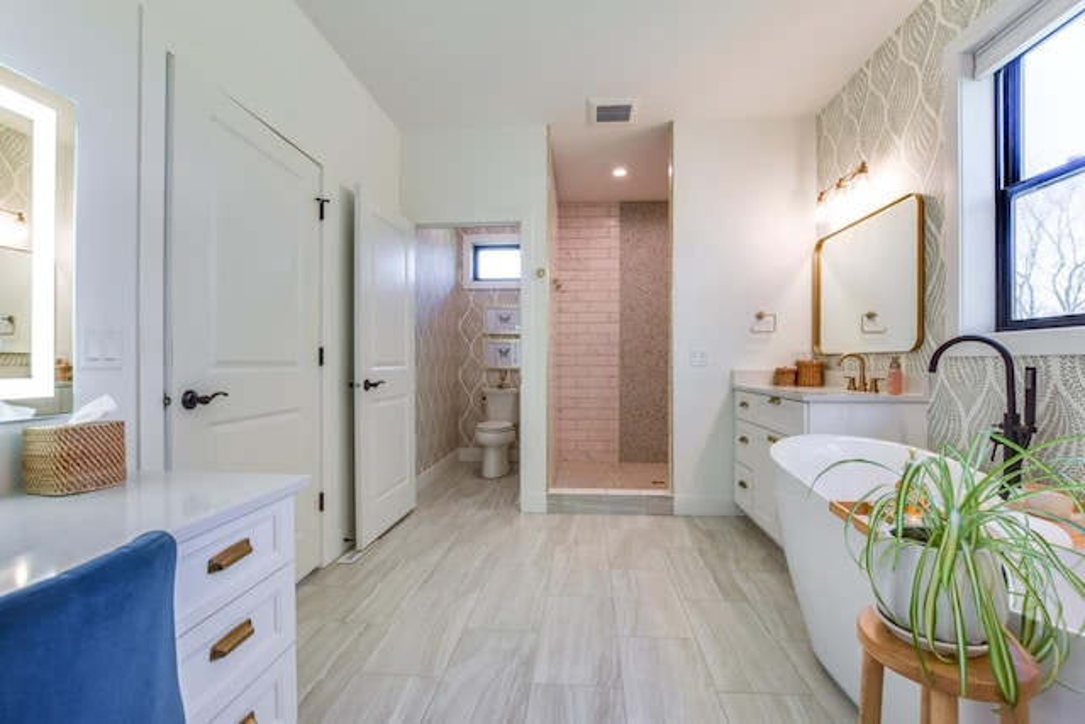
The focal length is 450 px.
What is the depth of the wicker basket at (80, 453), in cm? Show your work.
Opposite edges: (21, 458), (126, 458)
Actual size ~ 22.7 cm
Size in the image = 126 - 21 = 105 px
Depth = focal length * actual size / size in the image = 450 * 22.7 / 105 = 97.3 cm
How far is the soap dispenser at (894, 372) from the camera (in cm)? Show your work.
Opposite edges: (894, 355), (894, 395)
Actual size ~ 19.9 cm
Size in the image = 395 - 355 = 40 px
Depth = focal length * actual size / size in the image = 450 * 19.9 / 40 = 223.9 cm
